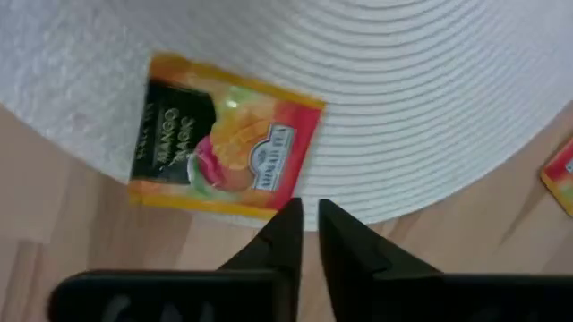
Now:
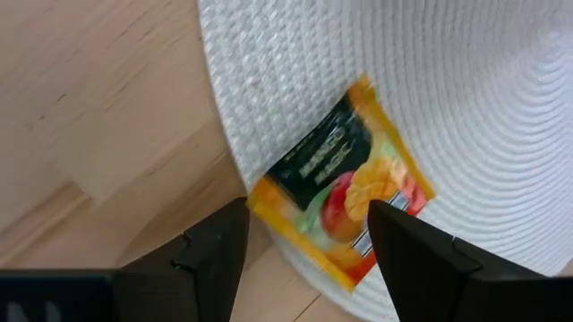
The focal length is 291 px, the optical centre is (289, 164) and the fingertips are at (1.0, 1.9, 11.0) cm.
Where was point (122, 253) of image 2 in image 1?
[86, 268]
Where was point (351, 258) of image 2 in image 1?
[262, 196]
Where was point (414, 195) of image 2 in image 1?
[298, 115]
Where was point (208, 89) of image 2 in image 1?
[48, 142]
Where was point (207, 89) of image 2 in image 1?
[48, 142]
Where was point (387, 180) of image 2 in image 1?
[252, 122]
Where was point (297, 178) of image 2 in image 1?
[161, 165]
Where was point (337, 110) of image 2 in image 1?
[155, 97]
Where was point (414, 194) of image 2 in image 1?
[297, 115]
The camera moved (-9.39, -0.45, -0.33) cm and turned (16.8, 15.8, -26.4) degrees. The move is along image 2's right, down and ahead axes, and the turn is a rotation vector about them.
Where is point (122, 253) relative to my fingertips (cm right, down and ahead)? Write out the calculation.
Same point in image 1: (86, 268)
Lens distortion: small
With the camera's turn undone = (86, 268) rotated by (-16.8, -15.8, 26.4) degrees = (-176, 247)
Disparity in x = -176 − 122 = -298 px
Pixels from centre = -176 − 289 = -465 px
Depth = (focal length × move right − pixels from centre × move ahead) / disparity = (291 × (-9.39) − (-465) × (-0.33)) / (-298) = (-2732.49 − 153.45) / (-298) = -2885.94 / (-298) = 9.7 cm
Right of the camera = (x − centre x) × depth / focal length = (122 − 289) × 9.7 / 291 = -5.6 cm
Down from the camera = (y − centre y) × depth / focal length = (253 − 164) × 9.7 / 291 = 3.0 cm
From the fingertips = (right, down, depth) − fingertips = (-5.6, 3.0, 9.7) − (1.0, 1.9, 11.0) = (-6.6, 1.1, -1.3) cm
Would the fingertips close on that exact spot? no
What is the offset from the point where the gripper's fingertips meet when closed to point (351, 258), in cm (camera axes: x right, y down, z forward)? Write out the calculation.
Same point in image 1: (262, 196)
Lens distortion: small
With the camera's turn undone = (262, 196) rotated by (-16.8, -15.8, 26.4) degrees = (139, 253)
Disparity in x = 139 − 351 = -212 px
Pixels from centre = 139 − 289 = -150 px
Depth = (focal length × move right − pixels from centre × move ahead) / disparity = (291 × (-9.39) − (-150) × (-0.33)) / (-212) = (-2732.49 − 49.5) / (-212) = -2781.99 / (-212) = 13.1 cm
Right of the camera = (x − centre x) × depth / focal length = (351 − 289) × 13.1 / 291 = 2.8 cm
Down from the camera = (y − centre y) × depth / focal length = (258 − 164) × 13.1 / 291 = 4.2 cm
From the fingertips = (right, down, depth) − fingertips = (2.8, 4.2, 13.1) − (1.0, 1.9, 11.0) = (1.8, 2.3, 2.1) cm
Would the fingertips close on that exact spot? no
